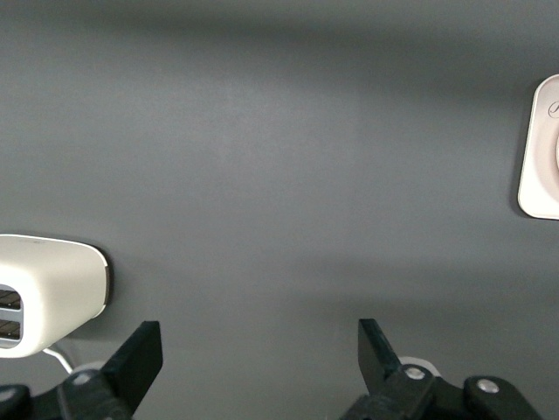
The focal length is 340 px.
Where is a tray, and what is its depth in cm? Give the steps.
Pixel: (541, 149)
Endpoints: (538, 87), (538, 218)
Size in pixels = 218 - 87 = 131 px
Real size ≈ 20.5 cm
Depth = focal length * real size / size in pixels = 340 * 20.5 / 131 = 53.2 cm
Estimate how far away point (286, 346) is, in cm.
59.7
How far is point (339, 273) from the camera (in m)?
0.577
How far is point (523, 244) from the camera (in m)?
0.554
